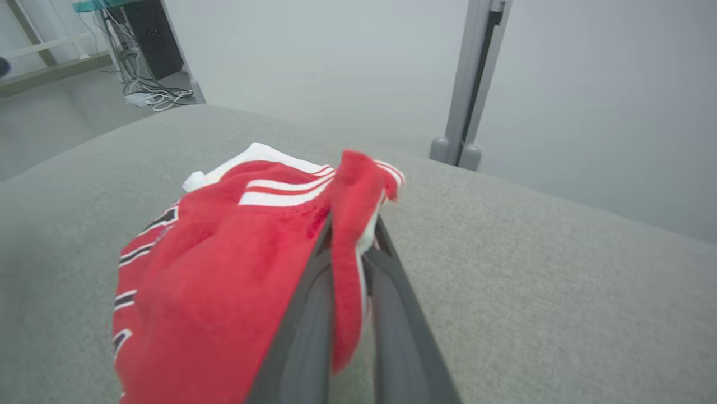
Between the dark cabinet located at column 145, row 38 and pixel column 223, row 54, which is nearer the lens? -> Pixel column 223, row 54.
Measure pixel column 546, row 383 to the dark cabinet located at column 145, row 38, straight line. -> Around 2.344 m.
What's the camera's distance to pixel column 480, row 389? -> Around 0.144 m.
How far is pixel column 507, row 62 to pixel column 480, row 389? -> Around 0.500 m.
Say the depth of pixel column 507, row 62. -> Around 0.460 m.
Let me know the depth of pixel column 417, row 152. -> Around 0.667 m.
